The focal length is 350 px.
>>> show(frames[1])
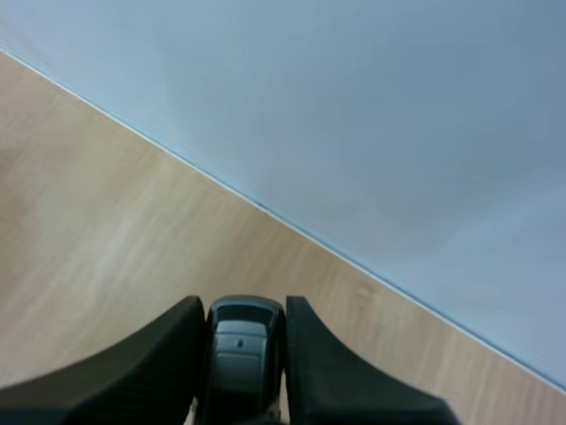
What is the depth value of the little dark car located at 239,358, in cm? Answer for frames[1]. 9.8
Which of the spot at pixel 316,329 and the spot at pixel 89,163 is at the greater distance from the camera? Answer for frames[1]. spot at pixel 89,163
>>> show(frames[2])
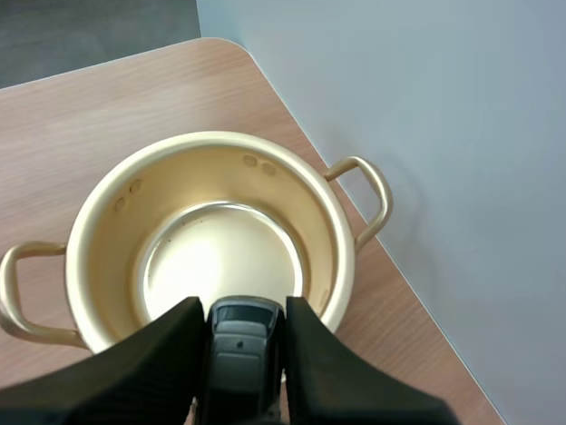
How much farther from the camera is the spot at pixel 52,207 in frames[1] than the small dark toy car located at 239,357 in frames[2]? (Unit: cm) 19.5
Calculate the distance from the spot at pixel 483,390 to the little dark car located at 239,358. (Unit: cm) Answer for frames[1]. 28.5
